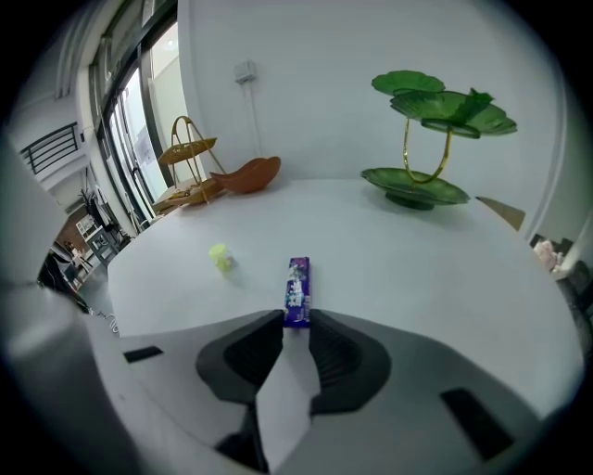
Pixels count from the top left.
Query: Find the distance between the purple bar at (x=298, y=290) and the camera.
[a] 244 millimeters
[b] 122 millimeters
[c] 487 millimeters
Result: [b]
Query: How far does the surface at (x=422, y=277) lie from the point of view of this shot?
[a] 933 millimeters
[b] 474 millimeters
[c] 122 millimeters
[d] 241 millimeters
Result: [c]
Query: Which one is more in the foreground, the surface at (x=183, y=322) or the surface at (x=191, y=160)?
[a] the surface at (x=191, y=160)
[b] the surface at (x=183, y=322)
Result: [b]
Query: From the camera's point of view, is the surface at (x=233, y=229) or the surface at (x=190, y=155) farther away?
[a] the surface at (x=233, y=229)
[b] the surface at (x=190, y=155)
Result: [b]
